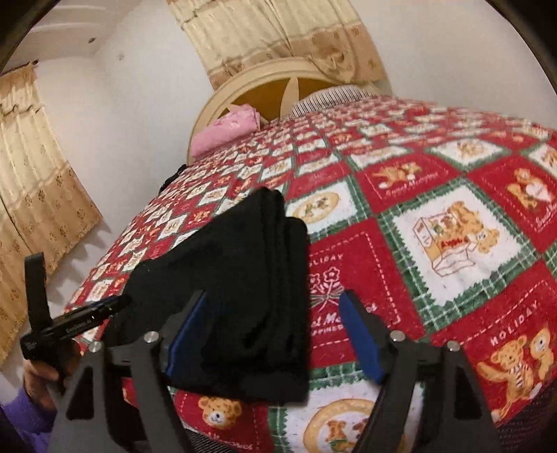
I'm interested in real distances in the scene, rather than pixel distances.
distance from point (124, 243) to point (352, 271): 78.6 centimetres
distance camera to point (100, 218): 131.6 centimetres
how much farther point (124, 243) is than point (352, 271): 52.1 centimetres
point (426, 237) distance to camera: 10.7 centimetres
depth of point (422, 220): 11.7 centimetres
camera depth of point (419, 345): 6.1 centimetres
